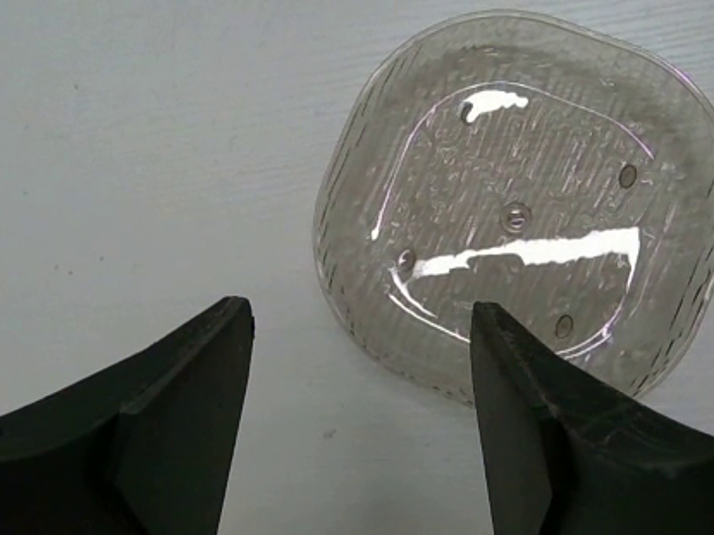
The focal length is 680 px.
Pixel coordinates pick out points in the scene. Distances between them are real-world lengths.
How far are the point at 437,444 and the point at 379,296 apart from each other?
62 millimetres

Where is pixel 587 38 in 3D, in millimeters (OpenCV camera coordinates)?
(86, -86, 246)

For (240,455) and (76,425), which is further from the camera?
(240,455)

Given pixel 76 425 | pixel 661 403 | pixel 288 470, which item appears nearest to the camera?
pixel 76 425

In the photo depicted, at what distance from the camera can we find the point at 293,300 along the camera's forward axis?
0.278 m

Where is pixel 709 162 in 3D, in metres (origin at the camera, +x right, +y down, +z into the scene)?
(0.130, -0.039, 0.241)

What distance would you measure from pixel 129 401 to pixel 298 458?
0.639 feet

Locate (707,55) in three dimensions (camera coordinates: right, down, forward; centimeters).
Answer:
(13.5, -8.1, 25.0)

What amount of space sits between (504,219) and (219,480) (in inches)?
6.69

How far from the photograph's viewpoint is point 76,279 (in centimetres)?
29.6

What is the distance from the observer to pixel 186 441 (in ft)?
0.346

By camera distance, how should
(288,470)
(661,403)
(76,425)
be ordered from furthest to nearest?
(288,470) > (661,403) > (76,425)

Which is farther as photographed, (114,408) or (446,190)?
(446,190)

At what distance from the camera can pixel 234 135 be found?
28.4 cm

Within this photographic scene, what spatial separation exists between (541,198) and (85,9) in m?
0.216

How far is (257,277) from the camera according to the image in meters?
0.281

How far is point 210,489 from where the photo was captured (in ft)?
0.392

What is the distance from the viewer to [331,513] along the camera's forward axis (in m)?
0.273

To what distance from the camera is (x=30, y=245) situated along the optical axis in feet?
0.989

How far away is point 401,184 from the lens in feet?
0.881

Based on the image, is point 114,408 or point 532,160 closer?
point 114,408

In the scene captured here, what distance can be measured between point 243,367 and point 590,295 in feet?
0.517

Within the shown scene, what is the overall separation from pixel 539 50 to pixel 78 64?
0.653ft
